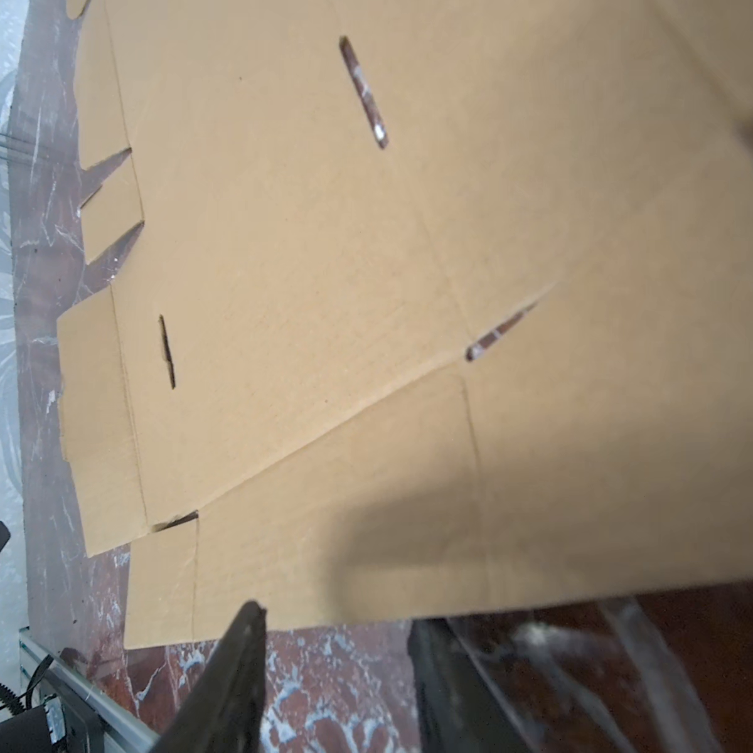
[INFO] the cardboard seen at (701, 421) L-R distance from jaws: Right 5.4 centimetres.
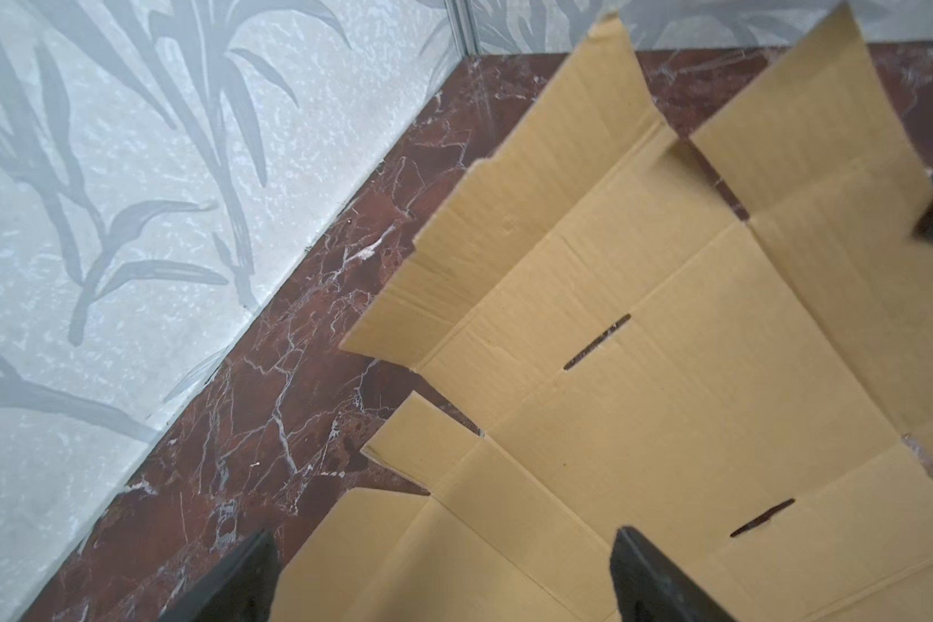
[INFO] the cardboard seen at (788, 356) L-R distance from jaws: Right 16.1 centimetres.
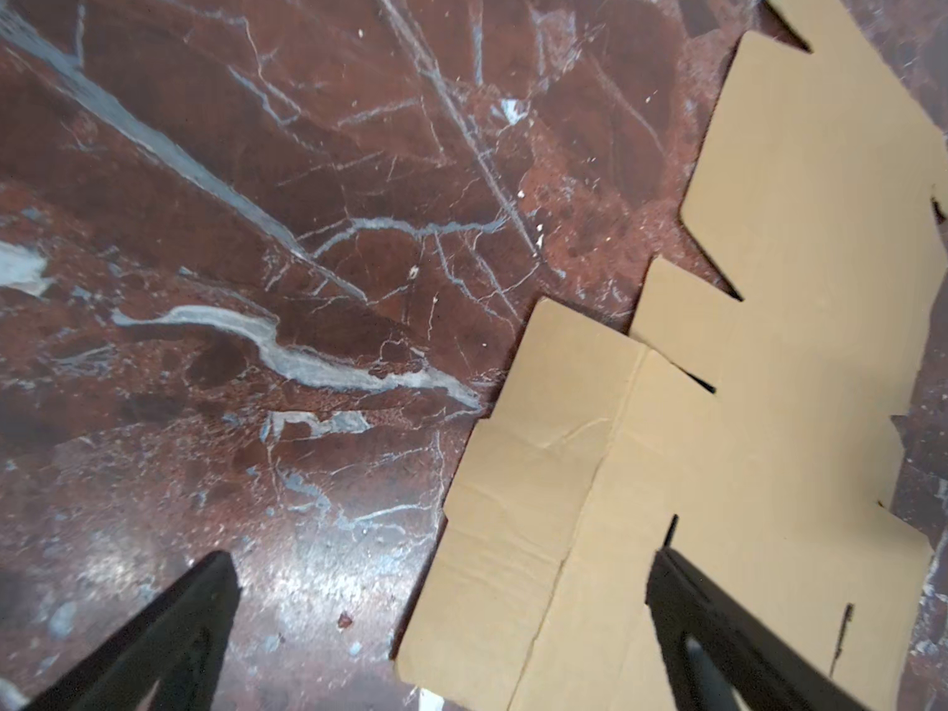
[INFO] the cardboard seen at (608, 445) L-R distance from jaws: Right 7.2 centimetres.
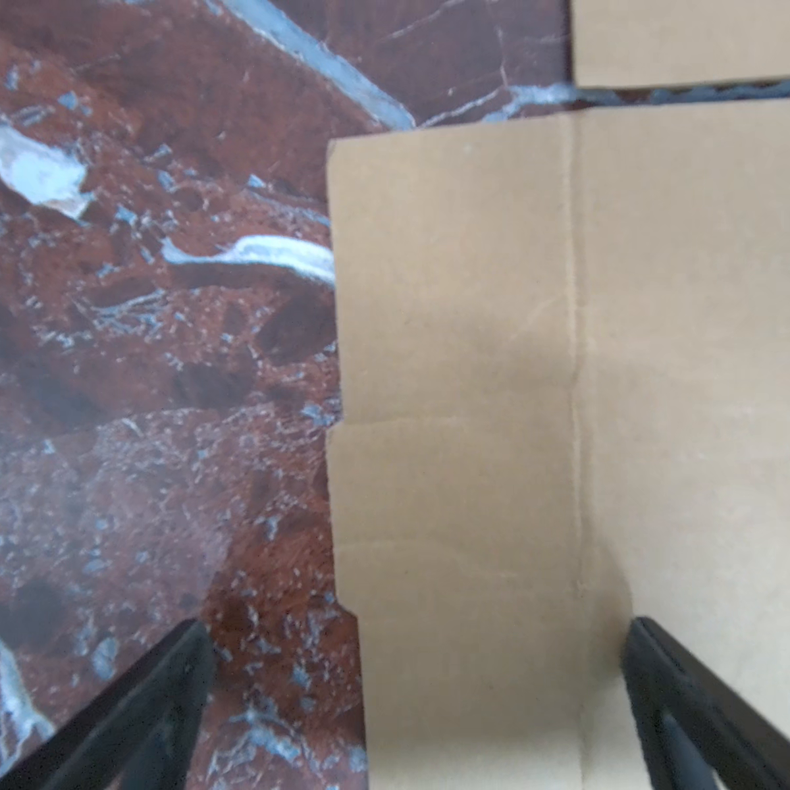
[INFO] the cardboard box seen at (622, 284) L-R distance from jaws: Right 4.4 centimetres.
